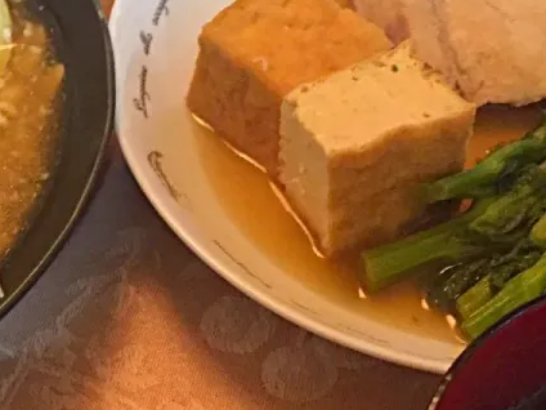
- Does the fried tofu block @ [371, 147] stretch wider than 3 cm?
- yes
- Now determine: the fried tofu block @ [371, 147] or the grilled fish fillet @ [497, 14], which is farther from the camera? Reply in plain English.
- The grilled fish fillet sits farther back.
